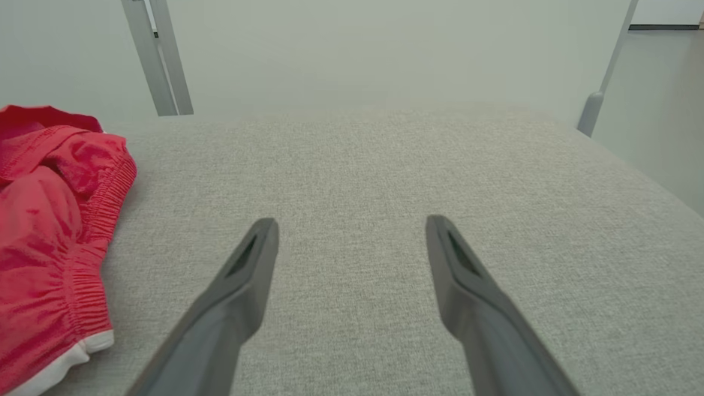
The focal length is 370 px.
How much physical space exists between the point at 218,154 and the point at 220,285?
0.294 meters

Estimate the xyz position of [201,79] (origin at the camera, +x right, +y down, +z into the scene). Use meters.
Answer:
(-0.312, -0.245, 0.754)

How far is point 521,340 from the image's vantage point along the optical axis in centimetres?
6.8

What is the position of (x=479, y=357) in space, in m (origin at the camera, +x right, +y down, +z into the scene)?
(0.024, 0.031, 0.072)

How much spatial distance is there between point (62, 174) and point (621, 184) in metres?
0.466

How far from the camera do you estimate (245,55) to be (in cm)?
74.2

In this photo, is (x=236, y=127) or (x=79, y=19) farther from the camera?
(x=79, y=19)

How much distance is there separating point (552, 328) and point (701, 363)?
0.255 feet

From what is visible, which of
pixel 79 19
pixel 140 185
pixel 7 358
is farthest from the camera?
pixel 79 19

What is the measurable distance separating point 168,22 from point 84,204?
0.577 meters

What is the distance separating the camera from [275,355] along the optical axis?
0.191m

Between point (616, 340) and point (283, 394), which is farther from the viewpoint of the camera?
point (616, 340)

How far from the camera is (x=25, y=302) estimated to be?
16.7 centimetres

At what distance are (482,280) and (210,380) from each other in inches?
2.31

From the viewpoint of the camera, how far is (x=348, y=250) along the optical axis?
24.8 cm

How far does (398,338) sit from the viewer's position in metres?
0.201

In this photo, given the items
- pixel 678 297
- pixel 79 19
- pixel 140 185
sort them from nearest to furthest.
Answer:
1. pixel 678 297
2. pixel 140 185
3. pixel 79 19

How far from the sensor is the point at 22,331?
0.160 m

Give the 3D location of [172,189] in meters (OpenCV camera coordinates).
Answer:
(-0.148, -0.007, 0.299)

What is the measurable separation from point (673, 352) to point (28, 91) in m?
1.018

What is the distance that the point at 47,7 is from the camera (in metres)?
0.635

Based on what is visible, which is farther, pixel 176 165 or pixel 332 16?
pixel 332 16

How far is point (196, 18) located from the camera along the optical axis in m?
0.690
